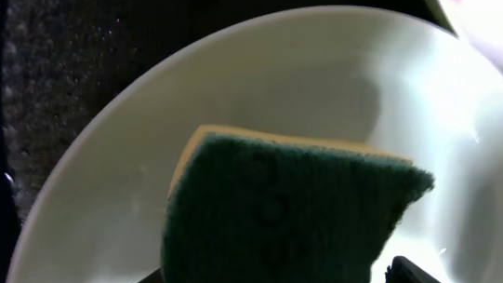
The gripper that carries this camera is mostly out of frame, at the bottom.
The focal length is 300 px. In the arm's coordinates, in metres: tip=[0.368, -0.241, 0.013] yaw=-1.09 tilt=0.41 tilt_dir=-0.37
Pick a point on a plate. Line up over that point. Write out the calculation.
Plate: at (350, 74)
Going straight down, the gripper lands at: (289, 271)
Offset right in the image ~ 0.024 m
Offset up in the image ~ 0.062 m
Image right, in the arm's axes = (cos(yaw), sin(yaw)) = (cos(-1.09), sin(-1.09)) = (0.462, -0.887)
Image up, in the arm's axes = (-sin(yaw), cos(yaw)) = (0.887, 0.462)
Move = offset right * image right + offset up * image up = 0.024 * (0.462, -0.887) + 0.062 * (0.887, 0.462) = (0.066, 0.007) m
Target = tip + move = (0.368, -0.241) + (0.066, 0.007) = (0.434, -0.234) m
Length of the move = sqrt(0.066**2 + 0.007**2) = 0.066 m
Already lined up (within 0.02 m)? 0.066 >= 0.02, so no
